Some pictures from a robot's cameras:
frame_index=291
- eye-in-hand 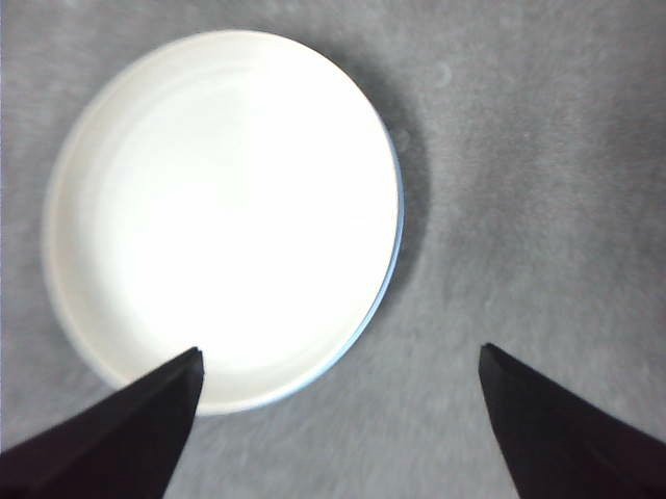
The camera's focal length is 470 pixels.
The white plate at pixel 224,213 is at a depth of 28.2 centimetres.
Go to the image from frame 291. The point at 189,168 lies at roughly 29.1 centimetres from the camera.
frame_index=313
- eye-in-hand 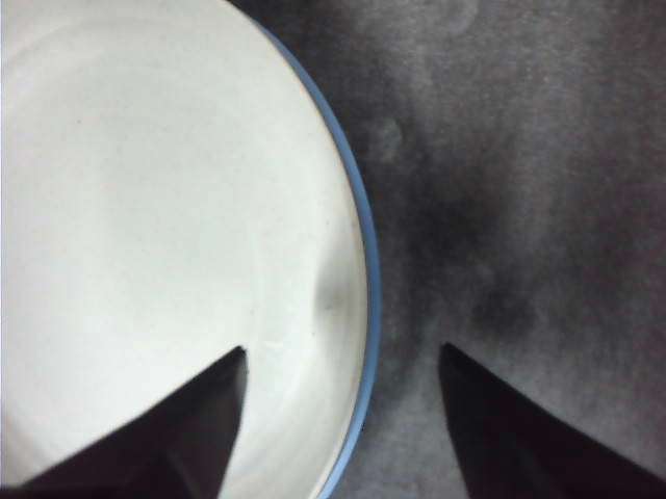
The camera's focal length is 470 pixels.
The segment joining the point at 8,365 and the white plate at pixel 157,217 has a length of 9.5 centimetres.
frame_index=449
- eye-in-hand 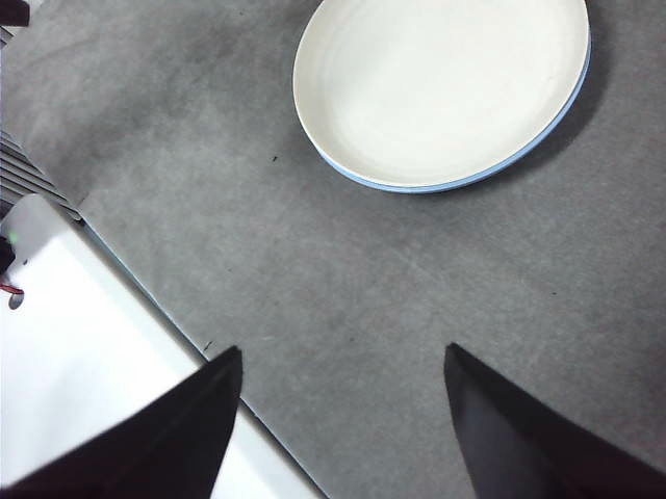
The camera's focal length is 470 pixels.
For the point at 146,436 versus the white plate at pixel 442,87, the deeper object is the white plate at pixel 442,87.
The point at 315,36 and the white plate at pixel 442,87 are 11.5 centimetres apart.
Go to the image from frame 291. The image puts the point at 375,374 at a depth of 24.9 centimetres.
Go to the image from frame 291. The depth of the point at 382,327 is 25.3 centimetres.
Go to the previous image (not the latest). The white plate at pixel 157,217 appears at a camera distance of 16.7 centimetres.
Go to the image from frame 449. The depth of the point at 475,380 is 9.9 centimetres.
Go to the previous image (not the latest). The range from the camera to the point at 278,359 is 14.9 centimetres.
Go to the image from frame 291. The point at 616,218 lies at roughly 22.9 centimetres from the camera.
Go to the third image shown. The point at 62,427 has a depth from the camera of 37.2 centimetres.
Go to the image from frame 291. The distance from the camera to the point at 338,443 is 24.9 centimetres.
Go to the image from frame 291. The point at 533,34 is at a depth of 25.5 centimetres.
